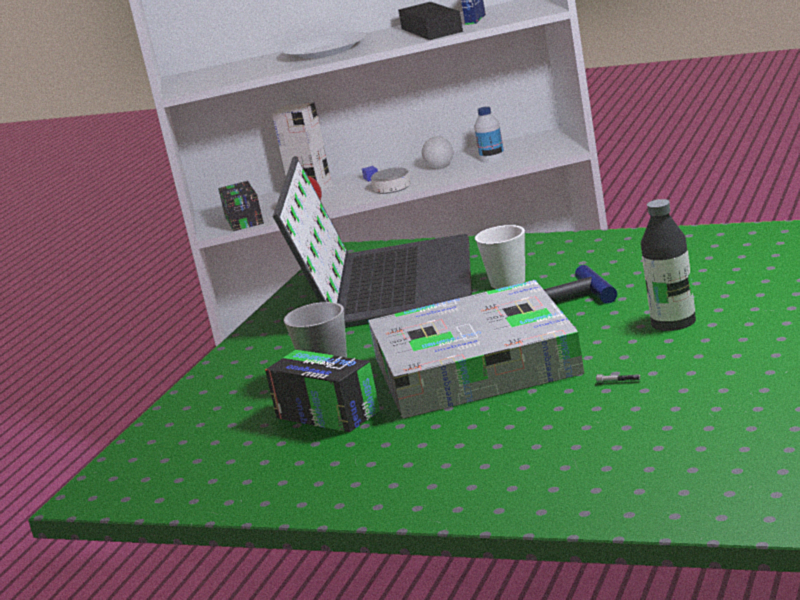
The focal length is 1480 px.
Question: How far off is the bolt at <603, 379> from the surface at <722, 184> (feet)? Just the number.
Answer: 10

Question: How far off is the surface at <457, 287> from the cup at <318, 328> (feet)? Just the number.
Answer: 1

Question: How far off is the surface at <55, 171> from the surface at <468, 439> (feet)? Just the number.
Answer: 17

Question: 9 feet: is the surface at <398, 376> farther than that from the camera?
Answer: No

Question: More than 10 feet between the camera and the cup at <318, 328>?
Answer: No

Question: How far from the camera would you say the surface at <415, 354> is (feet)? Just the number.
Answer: 6

